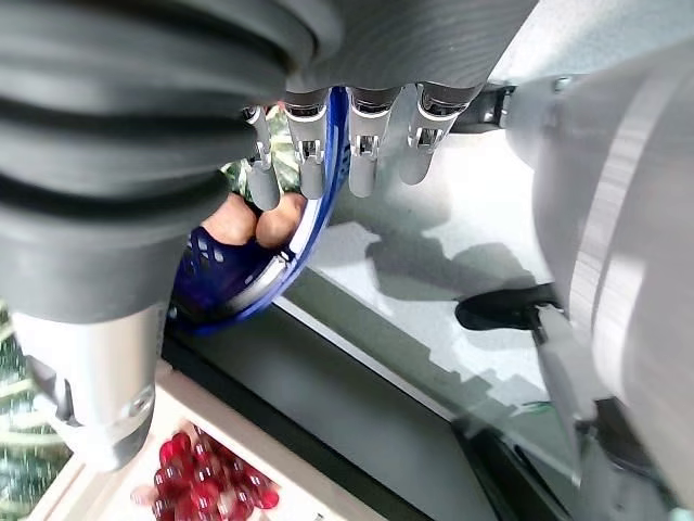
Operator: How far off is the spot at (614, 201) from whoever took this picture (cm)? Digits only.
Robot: 14.7
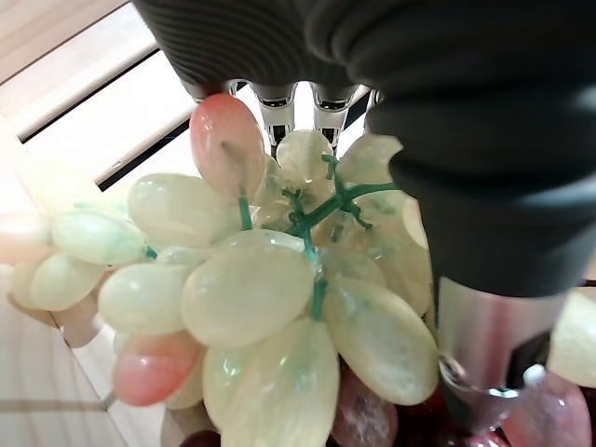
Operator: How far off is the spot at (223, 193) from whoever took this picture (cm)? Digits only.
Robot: 10.5
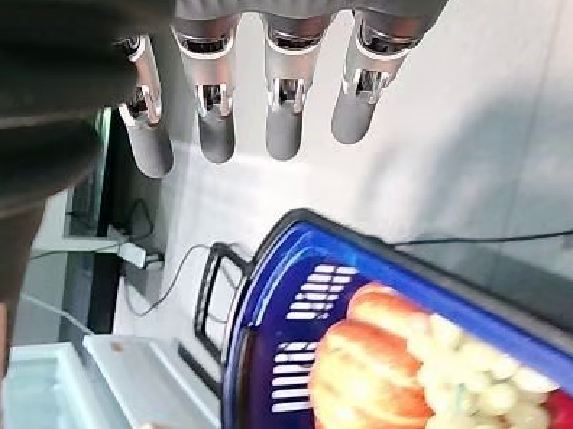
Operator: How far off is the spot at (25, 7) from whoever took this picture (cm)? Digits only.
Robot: 4.7
